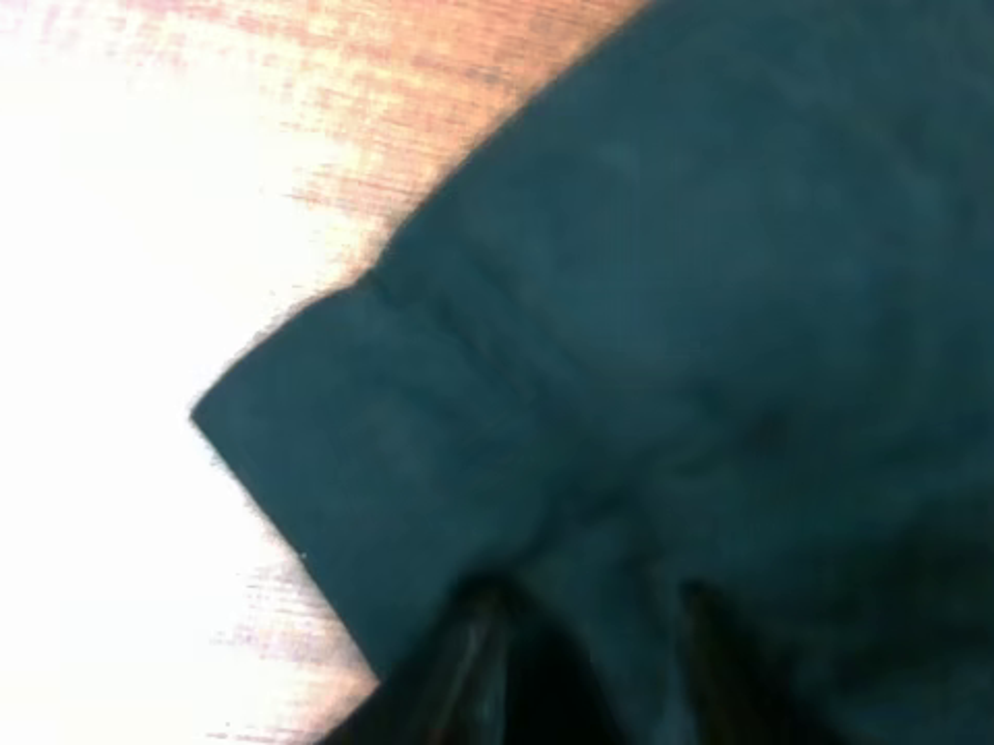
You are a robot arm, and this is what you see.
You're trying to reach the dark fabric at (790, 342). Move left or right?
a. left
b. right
b
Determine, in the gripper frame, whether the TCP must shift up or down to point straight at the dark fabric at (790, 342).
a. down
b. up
b
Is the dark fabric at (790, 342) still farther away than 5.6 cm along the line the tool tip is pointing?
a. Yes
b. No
b
